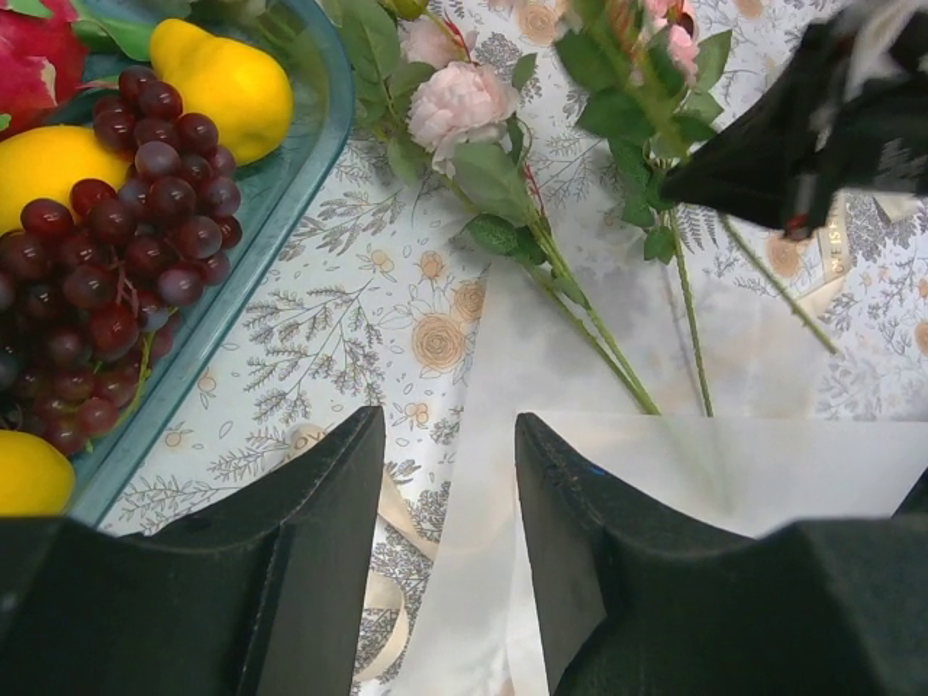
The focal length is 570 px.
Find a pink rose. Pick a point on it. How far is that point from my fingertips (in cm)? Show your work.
Where the fingertips would meet: at (447, 422), depth ≈ 14.9 cm
Pink rose: at (461, 105), depth ≈ 34.5 cm
Forward = object depth − fingertip depth = 34.5 − 14.9 = 19.6 cm
Right of the fingertips ≈ 0.7 cm
Down from the fingertips ≈ -16.9 cm
Distance = √(forward² + right² + down²) = √(19.6² + 0.7² + (-16.9)²) = 25.9 cm
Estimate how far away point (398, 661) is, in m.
0.359
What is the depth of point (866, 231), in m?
0.592
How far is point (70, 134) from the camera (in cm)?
28.1
